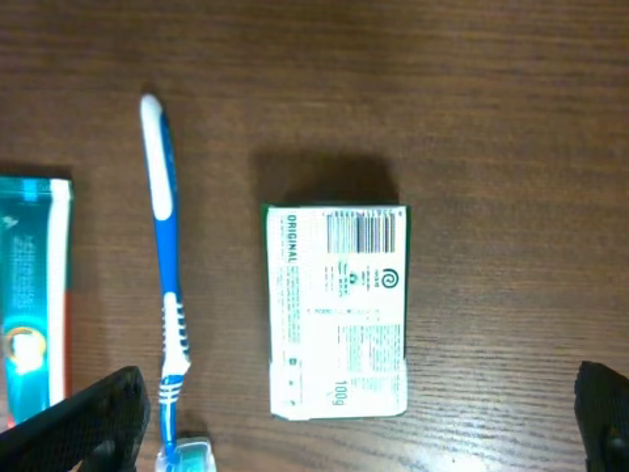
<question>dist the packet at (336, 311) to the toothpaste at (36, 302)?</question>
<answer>12.6 centimeters</answer>
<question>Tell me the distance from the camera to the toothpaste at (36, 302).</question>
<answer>18.6 centimeters</answer>
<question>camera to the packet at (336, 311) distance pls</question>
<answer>16.5 centimeters</answer>
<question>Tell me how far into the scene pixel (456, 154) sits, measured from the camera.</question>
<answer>18.0 centimeters</answer>
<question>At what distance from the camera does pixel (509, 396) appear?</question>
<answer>19.4 centimeters</answer>
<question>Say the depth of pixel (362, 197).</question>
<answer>18.5 centimeters</answer>
